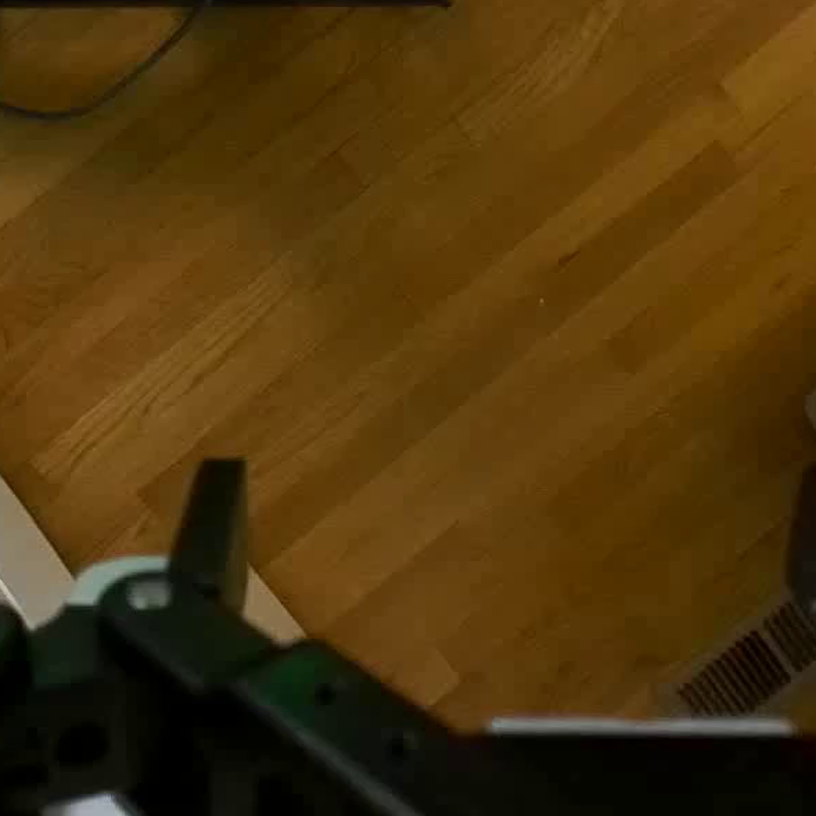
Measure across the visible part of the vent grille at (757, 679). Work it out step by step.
Real span ≈ 9.6 cm
Endpoints: (729, 643), (774, 700)
Span in the image = √((774 - 729)² + (700 - 643)²) = 73 px
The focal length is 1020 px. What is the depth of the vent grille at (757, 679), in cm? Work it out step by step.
Depth = focal length × real span / span in the image = 1020 × 9.6 / 73 = 134.1 cm
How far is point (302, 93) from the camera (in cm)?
114.4
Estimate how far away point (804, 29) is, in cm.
119.6
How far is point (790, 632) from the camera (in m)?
1.278
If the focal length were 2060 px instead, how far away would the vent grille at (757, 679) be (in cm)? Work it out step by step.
Depth = focal length × real span / span in the image = 2060 × 9.6 / 73 = 270.9 cm
